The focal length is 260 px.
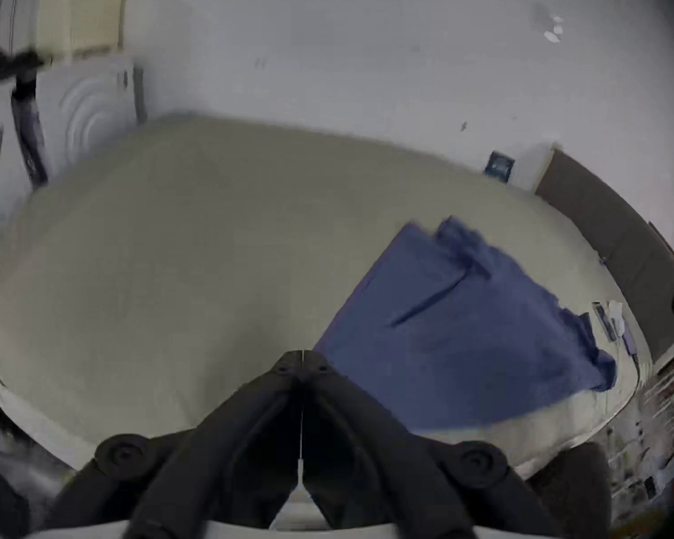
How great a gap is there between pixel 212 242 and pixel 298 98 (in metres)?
0.909

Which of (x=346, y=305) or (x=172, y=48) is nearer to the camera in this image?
(x=346, y=305)

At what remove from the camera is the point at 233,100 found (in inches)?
35.64

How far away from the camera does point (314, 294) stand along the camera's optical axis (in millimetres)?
326

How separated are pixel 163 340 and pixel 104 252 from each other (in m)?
0.198

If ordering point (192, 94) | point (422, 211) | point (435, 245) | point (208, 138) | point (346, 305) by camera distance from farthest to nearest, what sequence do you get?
point (192, 94), point (208, 138), point (422, 211), point (435, 245), point (346, 305)

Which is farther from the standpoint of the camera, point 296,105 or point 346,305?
point 296,105

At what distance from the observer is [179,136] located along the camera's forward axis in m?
0.646

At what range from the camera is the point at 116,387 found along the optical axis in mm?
178

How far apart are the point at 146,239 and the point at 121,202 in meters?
0.152

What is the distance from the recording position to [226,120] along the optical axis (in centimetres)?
85.6

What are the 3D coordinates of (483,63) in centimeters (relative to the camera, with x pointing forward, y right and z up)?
(78.9, 71.5, 90.8)

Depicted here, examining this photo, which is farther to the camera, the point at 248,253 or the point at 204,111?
the point at 204,111

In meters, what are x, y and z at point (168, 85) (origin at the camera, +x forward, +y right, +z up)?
(0.796, -0.771, 0.862)

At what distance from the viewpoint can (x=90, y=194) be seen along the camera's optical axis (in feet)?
1.163

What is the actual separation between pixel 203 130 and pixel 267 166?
0.399m

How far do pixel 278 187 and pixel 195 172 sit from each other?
0.202 m

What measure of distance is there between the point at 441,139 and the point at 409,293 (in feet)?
3.444

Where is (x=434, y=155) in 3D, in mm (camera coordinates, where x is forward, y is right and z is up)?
(1029, 455, 500)

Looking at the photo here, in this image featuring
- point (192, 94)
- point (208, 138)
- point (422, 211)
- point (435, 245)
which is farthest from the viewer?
point (192, 94)

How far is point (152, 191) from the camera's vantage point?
15.91 inches

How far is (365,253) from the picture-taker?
404 mm

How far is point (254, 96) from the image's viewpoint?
2.967 ft
